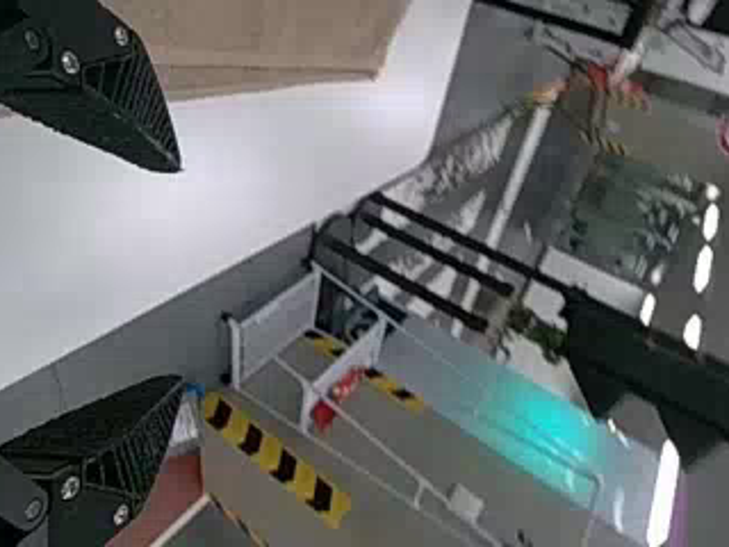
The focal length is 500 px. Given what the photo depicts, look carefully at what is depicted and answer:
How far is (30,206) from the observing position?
0.336 meters

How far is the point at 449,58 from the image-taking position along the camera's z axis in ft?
2.523

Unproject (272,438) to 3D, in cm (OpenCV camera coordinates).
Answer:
(-38.8, 69.4, 208.0)

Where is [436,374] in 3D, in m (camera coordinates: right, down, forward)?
(0.357, 0.505, 2.466)

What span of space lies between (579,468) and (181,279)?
6.880 ft

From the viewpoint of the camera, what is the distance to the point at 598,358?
2.025 m

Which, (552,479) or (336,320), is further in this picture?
(336,320)

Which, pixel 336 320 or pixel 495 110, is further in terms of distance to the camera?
pixel 495 110

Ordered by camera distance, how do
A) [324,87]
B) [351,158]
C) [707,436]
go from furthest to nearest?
[707,436], [351,158], [324,87]

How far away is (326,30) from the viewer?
1.543 ft

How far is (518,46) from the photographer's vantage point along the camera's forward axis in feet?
11.380

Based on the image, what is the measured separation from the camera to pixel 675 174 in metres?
4.935

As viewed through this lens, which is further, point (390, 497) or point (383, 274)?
point (383, 274)

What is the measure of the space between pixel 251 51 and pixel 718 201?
18.040 ft

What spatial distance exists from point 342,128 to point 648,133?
5.394 metres

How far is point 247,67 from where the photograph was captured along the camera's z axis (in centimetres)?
41.6

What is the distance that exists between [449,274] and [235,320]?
3.233m

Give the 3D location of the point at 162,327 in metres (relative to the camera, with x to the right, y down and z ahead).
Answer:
(-0.716, 0.190, 1.758)

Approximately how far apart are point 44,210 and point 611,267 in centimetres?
556.5

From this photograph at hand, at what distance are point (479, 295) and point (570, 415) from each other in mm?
3575

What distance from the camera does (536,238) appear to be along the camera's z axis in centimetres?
546.0

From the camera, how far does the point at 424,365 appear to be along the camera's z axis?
249.8 cm

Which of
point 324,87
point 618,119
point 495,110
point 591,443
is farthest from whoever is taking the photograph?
point 618,119
